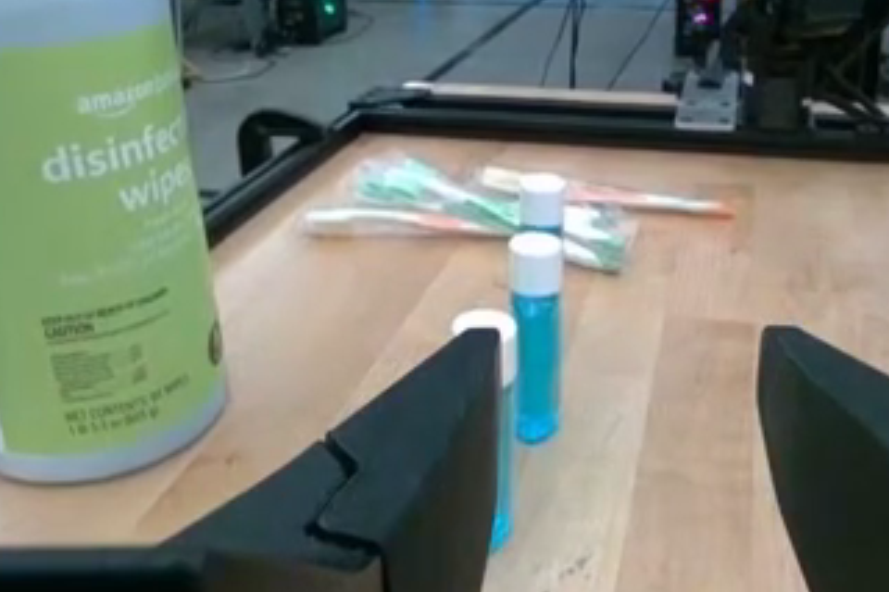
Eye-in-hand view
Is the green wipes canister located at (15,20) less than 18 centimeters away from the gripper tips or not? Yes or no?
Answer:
No
